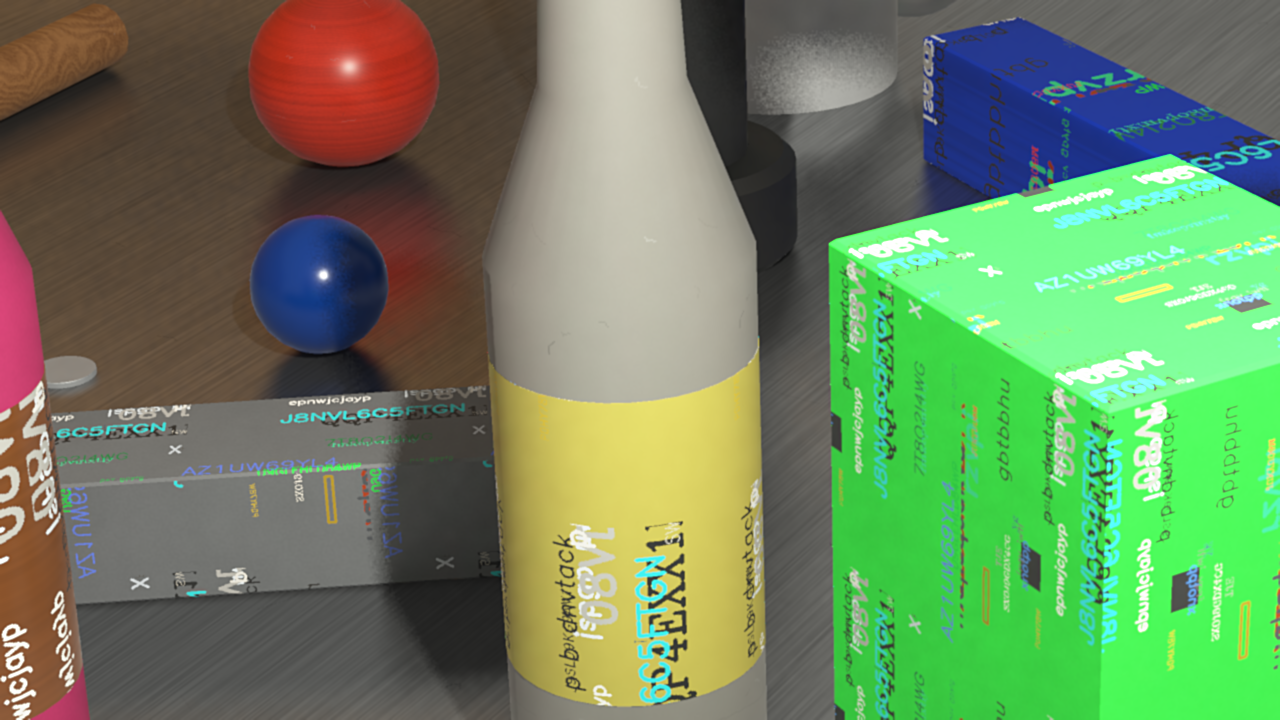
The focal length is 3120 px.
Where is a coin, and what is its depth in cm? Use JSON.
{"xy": [69, 371], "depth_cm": 96.2}
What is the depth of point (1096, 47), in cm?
120.4
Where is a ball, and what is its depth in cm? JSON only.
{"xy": [319, 284], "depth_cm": 94.6}
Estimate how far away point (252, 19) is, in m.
1.273
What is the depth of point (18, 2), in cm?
130.4
